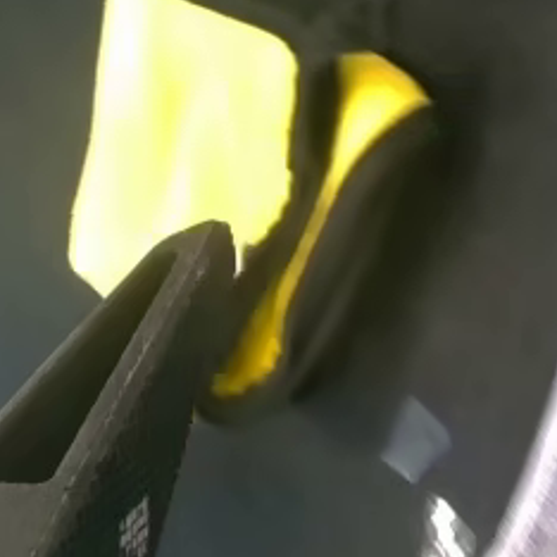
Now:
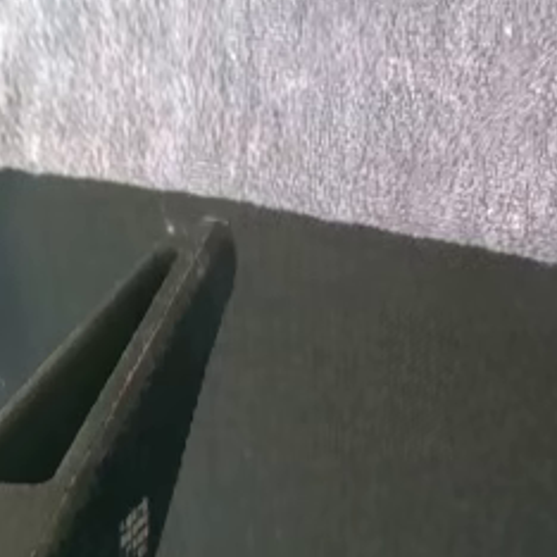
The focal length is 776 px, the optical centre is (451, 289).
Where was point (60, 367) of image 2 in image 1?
on the gripper
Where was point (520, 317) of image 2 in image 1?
out of view
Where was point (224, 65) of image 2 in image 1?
out of view
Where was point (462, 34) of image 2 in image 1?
out of view
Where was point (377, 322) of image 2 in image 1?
out of view
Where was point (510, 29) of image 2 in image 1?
out of view
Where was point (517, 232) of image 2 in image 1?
out of view
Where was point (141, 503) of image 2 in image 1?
on the gripper
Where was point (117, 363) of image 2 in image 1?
on the gripper
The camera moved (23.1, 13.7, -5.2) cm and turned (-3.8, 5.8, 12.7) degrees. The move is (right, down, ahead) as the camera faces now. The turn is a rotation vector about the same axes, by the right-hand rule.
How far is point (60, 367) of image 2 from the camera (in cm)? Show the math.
In image 1: it moves with the camera, so can't triangulate
Estimated depth ≈ 9.1 cm
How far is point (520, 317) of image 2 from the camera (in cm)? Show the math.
In image 1: out of view, so can't triangulate
Estimated depth ≈ 20.7 cm
